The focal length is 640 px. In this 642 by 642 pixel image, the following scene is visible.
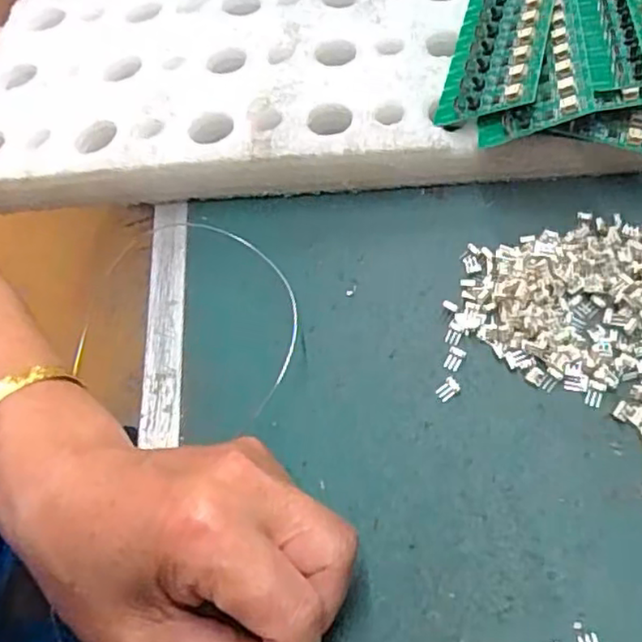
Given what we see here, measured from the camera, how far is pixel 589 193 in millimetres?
335

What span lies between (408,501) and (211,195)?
0.683 feet

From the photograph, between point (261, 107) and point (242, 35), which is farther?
point (242, 35)

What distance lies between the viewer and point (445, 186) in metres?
0.36

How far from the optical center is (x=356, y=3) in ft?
1.34

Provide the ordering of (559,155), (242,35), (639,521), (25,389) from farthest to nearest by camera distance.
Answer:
1. (242,35)
2. (559,155)
3. (25,389)
4. (639,521)

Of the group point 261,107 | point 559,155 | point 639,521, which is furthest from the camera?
point 261,107

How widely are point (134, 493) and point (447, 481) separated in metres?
0.12

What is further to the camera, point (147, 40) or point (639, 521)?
point (147, 40)

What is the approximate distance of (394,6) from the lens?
0.40 metres

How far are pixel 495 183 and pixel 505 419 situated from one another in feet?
0.46

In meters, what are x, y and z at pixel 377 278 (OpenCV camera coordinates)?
(0.031, -0.023, 0.337)

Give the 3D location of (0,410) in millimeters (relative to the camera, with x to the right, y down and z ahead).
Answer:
(-124, 33, 278)

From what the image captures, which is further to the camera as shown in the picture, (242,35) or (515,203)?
(242,35)

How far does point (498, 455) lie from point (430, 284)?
92 millimetres

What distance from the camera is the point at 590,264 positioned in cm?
30.6

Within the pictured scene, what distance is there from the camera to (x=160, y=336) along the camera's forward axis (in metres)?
0.35

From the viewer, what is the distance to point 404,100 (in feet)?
1.16

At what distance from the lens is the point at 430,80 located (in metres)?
0.35

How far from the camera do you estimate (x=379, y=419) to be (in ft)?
0.98

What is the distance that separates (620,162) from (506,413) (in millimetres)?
159

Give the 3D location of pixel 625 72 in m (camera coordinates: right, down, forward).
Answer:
(0.155, -0.126, 0.293)

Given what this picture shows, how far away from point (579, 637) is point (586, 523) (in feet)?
0.13
